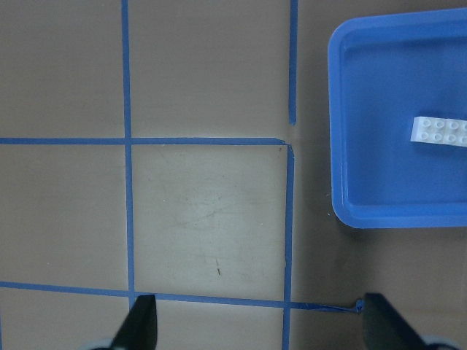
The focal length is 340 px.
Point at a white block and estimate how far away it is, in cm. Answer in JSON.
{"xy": [428, 130], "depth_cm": 42.9}
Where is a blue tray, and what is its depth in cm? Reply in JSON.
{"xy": [398, 65], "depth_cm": 44.3}
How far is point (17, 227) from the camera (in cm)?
54.7
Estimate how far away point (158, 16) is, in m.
0.48
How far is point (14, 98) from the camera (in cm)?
52.5
